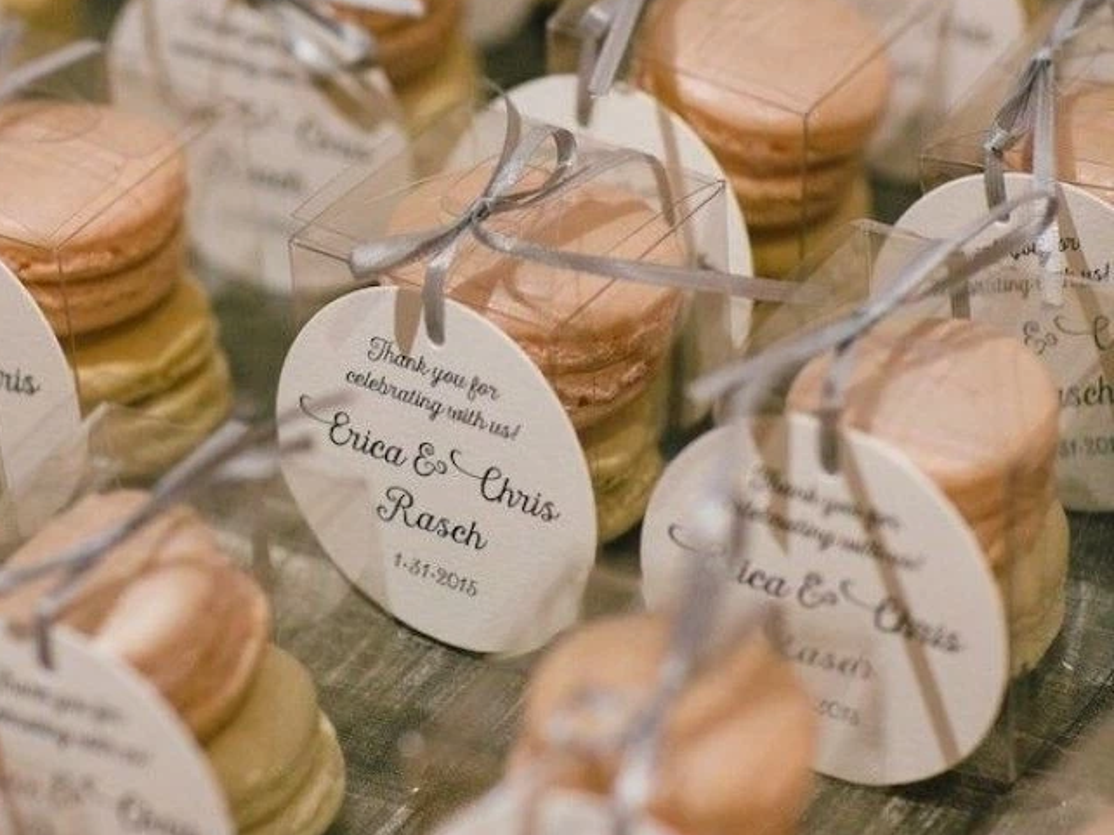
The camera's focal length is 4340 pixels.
| the stack of macaron @ <198, 664> length estimate (mm) | 55 |
